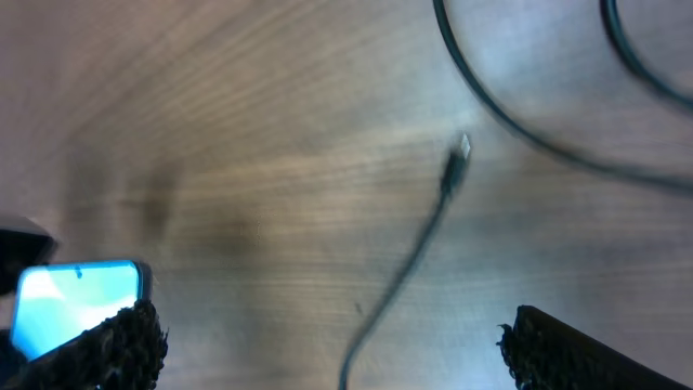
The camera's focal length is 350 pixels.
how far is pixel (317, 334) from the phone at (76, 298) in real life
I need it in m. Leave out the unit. 0.148
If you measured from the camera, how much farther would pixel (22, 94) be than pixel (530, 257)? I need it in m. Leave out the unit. 0.158
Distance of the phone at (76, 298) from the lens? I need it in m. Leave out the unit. 0.167
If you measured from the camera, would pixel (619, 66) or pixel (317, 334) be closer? pixel (619, 66)
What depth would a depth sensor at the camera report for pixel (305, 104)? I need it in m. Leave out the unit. 0.216
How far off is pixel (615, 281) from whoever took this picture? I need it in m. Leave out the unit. 0.169
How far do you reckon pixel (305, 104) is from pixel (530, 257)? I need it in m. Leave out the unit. 0.153
